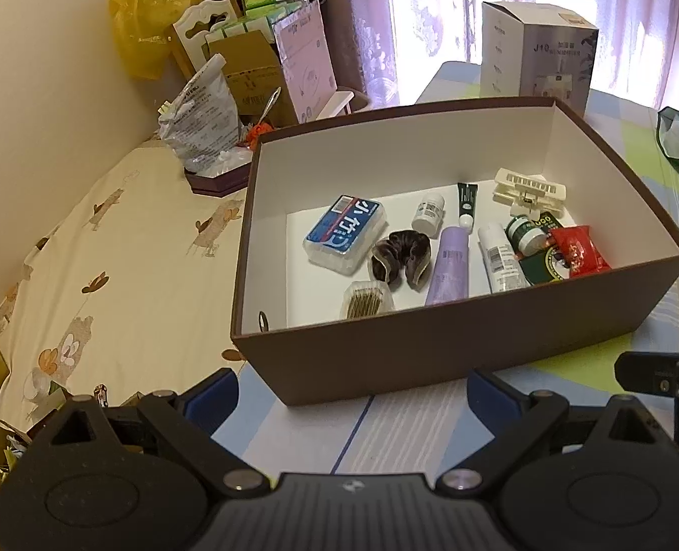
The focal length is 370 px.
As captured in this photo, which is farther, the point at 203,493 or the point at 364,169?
the point at 364,169

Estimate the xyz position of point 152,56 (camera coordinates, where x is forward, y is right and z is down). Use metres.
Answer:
(1.079, -0.697, -0.809)

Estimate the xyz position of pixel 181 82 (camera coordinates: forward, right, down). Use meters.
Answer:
(1.277, -0.648, -0.786)

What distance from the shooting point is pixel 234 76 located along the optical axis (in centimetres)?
103.6

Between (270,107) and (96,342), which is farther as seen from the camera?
(270,107)

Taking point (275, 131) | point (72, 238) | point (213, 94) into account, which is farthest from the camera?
point (72, 238)

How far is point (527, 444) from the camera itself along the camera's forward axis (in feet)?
0.220

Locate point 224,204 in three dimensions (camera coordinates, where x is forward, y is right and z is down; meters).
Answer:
(0.961, -0.310, -0.191)

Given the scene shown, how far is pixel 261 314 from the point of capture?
27.9 centimetres

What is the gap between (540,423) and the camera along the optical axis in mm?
75

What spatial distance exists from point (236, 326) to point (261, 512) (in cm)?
17.8

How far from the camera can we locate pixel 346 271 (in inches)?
14.75

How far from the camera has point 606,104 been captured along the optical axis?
1.690 ft

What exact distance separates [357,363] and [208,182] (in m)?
0.878

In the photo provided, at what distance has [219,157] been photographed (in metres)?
0.969

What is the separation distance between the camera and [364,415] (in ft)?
0.931

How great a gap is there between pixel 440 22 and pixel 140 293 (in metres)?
1.499

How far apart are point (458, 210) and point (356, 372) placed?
239 mm

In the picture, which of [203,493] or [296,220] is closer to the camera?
[203,493]

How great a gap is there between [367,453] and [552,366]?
171 millimetres

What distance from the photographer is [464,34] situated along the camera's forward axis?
4.089 ft

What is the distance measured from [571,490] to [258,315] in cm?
24.5

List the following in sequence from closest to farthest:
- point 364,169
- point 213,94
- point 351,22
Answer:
point 364,169 → point 213,94 → point 351,22
